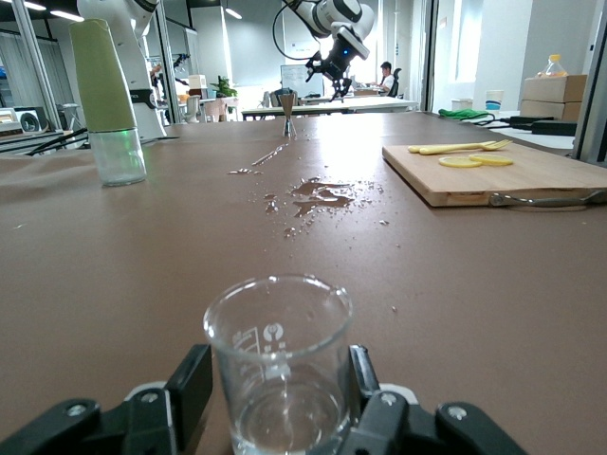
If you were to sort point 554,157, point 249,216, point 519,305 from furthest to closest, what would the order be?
point 554,157 > point 249,216 > point 519,305

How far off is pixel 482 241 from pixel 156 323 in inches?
10.10

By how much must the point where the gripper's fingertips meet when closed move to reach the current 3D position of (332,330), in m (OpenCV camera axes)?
(0.023, -0.012, 0.010)

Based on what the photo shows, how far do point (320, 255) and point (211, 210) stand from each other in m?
0.182

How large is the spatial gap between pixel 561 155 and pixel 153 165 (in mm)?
737

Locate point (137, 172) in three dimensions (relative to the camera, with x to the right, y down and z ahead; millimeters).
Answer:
(-272, -91, 589)

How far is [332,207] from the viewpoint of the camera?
41.5cm

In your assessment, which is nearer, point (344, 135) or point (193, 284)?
point (193, 284)

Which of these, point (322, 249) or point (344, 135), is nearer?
point (322, 249)

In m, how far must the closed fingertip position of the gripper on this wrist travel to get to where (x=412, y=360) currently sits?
0.064

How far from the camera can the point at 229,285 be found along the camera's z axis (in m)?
0.257

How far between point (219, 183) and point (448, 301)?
0.412 m

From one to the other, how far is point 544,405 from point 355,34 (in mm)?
1114

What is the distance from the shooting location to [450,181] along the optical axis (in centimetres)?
42.5

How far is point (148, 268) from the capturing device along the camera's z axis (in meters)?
0.288

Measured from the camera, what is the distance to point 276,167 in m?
0.654

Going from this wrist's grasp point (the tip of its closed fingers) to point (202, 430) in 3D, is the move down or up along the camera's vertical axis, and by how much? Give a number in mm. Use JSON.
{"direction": "down", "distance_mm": 21}

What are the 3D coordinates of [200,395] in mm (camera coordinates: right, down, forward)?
(-40, 64, 140)

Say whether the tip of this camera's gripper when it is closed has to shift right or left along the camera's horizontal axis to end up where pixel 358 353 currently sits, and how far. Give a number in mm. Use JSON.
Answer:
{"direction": "right", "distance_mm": 32}

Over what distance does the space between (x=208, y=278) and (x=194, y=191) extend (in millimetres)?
278

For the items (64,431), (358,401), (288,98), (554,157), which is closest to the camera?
(64,431)

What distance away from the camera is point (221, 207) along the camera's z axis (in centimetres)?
43.6

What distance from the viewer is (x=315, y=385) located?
0.483 feet

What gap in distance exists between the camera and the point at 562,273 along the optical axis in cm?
25.0

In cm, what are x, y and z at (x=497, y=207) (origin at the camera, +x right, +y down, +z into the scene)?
(20.4, -2.3, 38.8)

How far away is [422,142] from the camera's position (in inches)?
32.38
